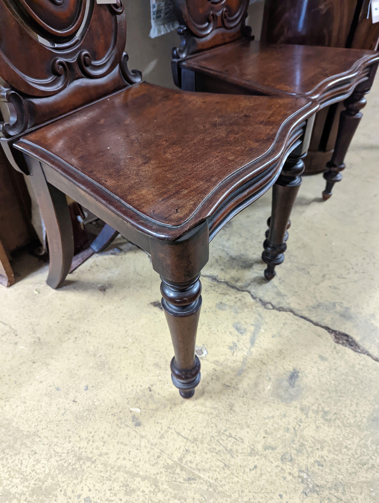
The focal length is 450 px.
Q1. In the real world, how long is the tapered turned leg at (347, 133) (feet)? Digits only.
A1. 1.6

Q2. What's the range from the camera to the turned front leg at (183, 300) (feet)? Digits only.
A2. 2.9

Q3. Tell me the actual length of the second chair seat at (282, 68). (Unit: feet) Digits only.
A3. 1.7

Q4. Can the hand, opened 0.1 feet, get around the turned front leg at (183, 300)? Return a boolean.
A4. false

